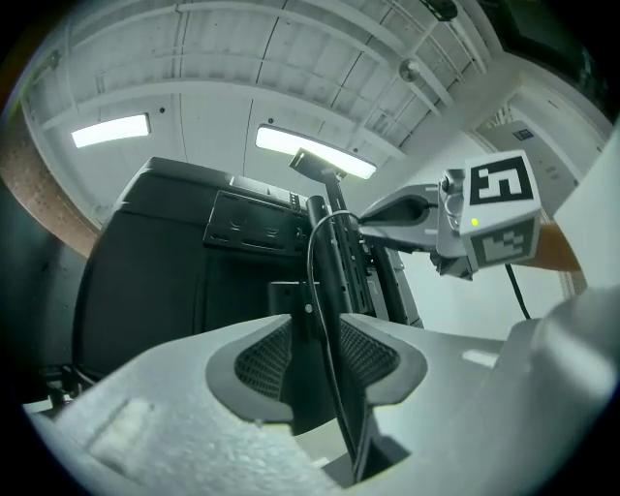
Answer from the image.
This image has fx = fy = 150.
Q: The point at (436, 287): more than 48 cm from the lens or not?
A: Yes.
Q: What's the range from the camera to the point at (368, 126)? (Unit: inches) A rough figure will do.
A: Approximately 50 in.
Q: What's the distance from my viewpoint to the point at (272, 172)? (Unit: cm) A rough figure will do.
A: Approximately 174 cm.
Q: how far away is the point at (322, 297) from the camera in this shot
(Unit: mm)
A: Approximately 258 mm.
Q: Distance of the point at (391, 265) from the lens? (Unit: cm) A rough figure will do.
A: Approximately 38 cm.
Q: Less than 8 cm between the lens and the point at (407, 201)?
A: No.
